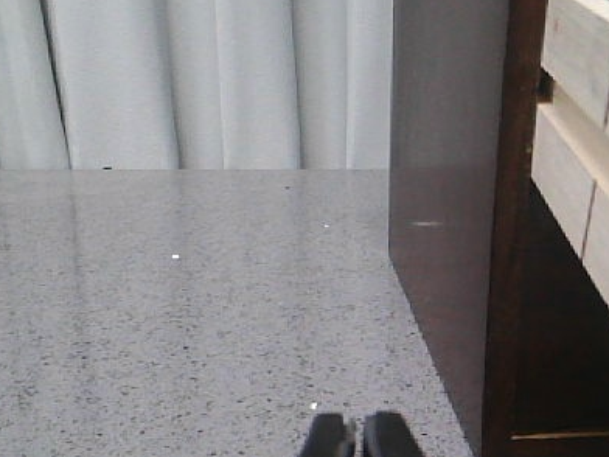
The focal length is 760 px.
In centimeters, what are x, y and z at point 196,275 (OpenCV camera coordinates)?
(-6.8, 3.0, 49.2)

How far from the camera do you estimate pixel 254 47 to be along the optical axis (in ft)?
2.39

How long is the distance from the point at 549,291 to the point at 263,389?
0.473ft

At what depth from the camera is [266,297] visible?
0.46 meters

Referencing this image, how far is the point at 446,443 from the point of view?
304 millimetres

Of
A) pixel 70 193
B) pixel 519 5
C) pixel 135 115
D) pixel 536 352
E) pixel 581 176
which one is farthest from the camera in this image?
pixel 135 115

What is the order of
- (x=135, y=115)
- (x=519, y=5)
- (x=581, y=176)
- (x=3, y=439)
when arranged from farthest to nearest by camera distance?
(x=135, y=115) > (x=3, y=439) > (x=519, y=5) > (x=581, y=176)

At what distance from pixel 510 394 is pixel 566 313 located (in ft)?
0.12

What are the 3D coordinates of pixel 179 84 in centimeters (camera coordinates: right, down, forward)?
(-12.0, -13.8, 75.5)

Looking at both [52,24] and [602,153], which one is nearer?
[602,153]

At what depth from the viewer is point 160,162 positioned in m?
0.77

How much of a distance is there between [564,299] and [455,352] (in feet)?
0.21

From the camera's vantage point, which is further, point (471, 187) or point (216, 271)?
point (216, 271)

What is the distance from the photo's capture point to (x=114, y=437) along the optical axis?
1.044 feet

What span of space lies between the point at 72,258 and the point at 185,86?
278 mm

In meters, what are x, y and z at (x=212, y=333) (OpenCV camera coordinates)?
(-0.049, 0.056, 0.409)

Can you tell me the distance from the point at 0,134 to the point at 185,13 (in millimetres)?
218

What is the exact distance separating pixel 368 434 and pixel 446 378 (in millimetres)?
247

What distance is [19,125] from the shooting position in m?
0.77

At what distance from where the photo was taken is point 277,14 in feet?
2.36

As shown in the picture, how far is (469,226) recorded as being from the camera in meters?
0.29

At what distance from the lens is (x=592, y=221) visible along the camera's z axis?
19.6cm
